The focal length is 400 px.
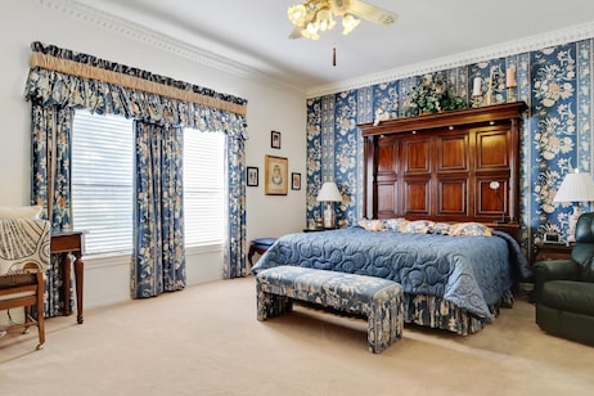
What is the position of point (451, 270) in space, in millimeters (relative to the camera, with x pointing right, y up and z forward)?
(1224, -582, 3192)

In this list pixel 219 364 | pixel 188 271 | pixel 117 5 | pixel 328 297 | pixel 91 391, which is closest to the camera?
pixel 91 391

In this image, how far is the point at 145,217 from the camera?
431 cm

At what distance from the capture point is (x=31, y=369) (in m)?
2.50

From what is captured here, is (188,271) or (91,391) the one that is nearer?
(91,391)

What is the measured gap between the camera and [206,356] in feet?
9.09

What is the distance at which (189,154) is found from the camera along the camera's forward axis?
5.01 m

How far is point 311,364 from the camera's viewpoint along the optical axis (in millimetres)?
2665

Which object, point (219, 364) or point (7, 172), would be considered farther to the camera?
point (7, 172)

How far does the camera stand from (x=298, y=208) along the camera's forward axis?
6.64m

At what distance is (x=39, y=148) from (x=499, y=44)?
16.9 ft

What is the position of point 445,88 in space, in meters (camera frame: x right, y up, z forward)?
(1.96, 1.45, 5.42)

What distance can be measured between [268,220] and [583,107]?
4093 mm

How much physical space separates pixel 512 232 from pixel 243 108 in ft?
12.1

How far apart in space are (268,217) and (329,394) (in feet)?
12.9

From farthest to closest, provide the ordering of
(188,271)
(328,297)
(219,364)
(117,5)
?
(188,271) → (117,5) → (328,297) → (219,364)

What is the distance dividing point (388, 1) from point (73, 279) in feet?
13.1

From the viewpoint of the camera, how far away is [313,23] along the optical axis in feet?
10.1

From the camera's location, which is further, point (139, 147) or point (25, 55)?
point (139, 147)

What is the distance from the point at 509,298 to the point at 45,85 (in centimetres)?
496

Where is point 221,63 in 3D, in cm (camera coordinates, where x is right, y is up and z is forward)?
(-100, 177, 526)

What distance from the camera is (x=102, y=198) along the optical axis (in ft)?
13.4

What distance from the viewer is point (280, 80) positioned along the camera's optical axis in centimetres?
620
